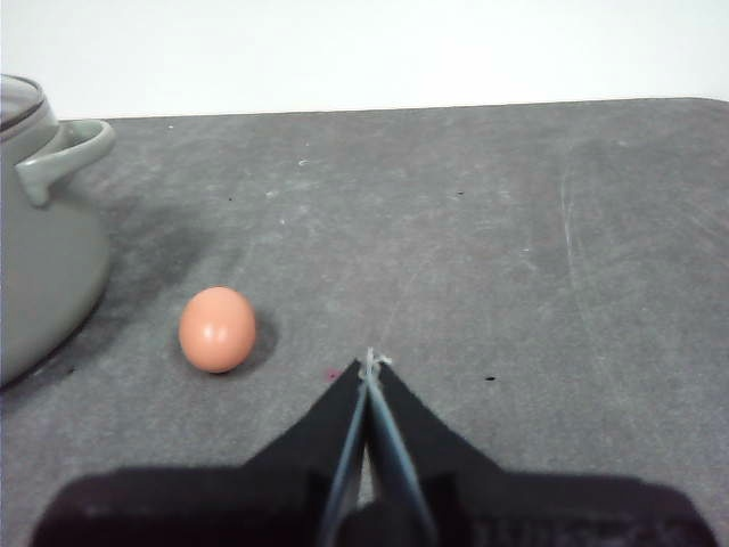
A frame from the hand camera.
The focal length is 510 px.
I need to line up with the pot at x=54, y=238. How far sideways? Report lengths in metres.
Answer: It's 0.178 metres left.
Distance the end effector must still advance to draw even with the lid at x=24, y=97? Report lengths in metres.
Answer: The lid at x=24, y=97: 0.226 metres.
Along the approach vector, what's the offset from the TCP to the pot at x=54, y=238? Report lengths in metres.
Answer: Around 0.160 metres to go.
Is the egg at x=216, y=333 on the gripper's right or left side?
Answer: Looks like left.
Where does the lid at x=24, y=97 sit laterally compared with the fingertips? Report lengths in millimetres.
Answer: That's 219 millimetres left.
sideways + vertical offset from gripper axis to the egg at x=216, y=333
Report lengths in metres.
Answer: It's 0.085 metres left and 0.060 metres down in the gripper's frame.
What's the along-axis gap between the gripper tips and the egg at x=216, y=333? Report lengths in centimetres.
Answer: 13.5 centimetres or so.
